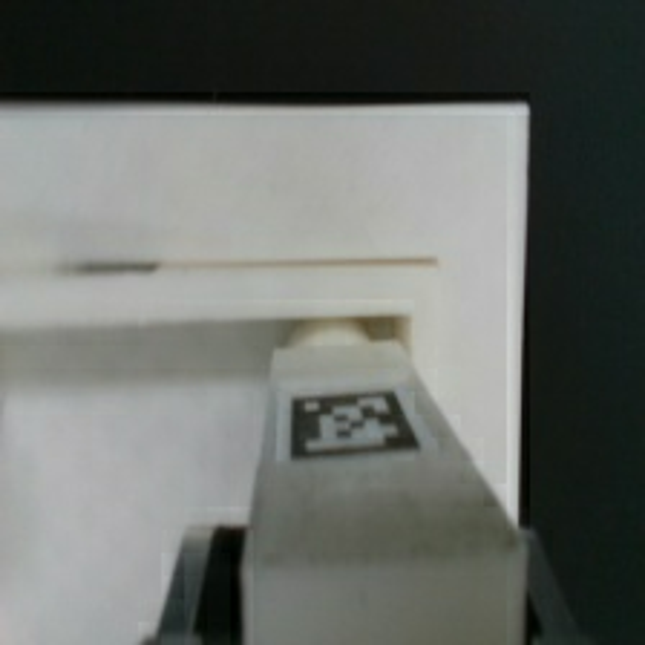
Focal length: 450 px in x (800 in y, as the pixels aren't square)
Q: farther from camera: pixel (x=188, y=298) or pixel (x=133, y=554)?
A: Pixel (x=133, y=554)
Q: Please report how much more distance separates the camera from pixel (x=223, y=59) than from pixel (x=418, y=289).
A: 0.9 in
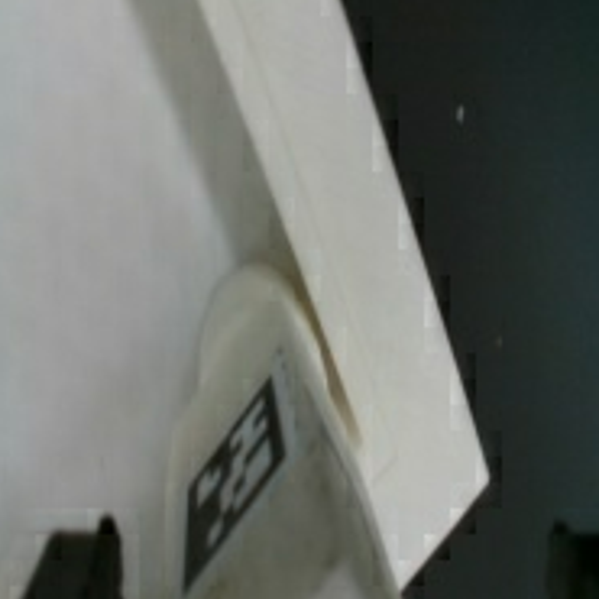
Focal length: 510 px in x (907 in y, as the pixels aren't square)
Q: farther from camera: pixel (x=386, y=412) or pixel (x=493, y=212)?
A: Pixel (x=493, y=212)
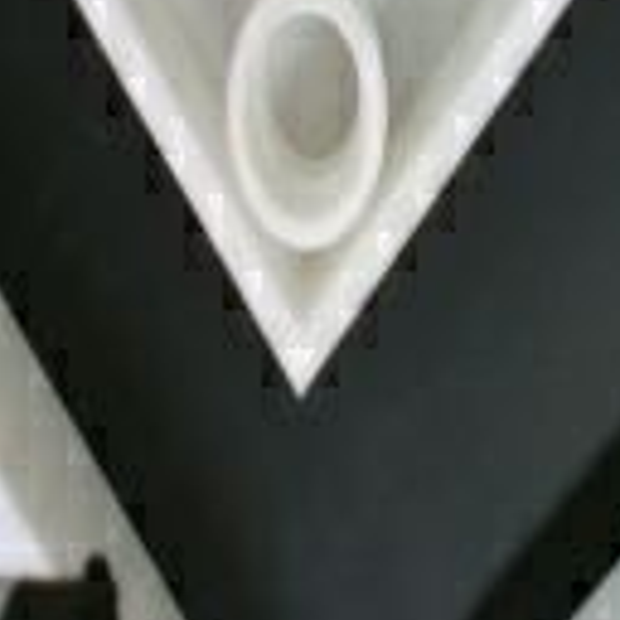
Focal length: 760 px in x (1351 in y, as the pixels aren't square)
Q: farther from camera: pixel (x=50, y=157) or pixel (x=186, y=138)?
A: Pixel (x=50, y=157)
